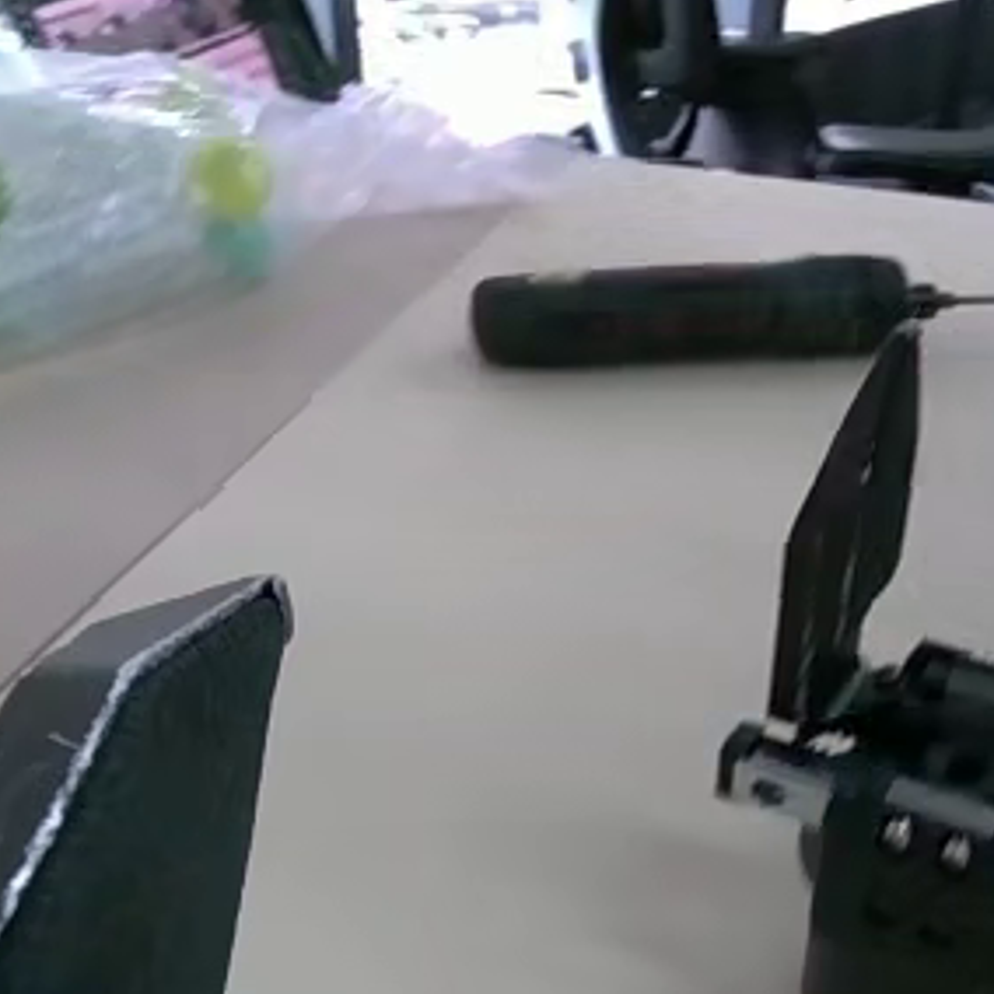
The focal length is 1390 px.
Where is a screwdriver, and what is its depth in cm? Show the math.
Pixel: (813, 306)
Opposite edges: (791, 261), (797, 359)
Apparent size = √((797 − 791)² + (359 − 261)²) = 98 px
Real size ≈ 3.8 cm
Depth = focal length × real size / apparent size = 1390 × 3.8 / 98 = 53.9 cm
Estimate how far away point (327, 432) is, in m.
0.484
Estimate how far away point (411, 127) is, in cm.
71.2
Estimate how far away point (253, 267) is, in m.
0.593
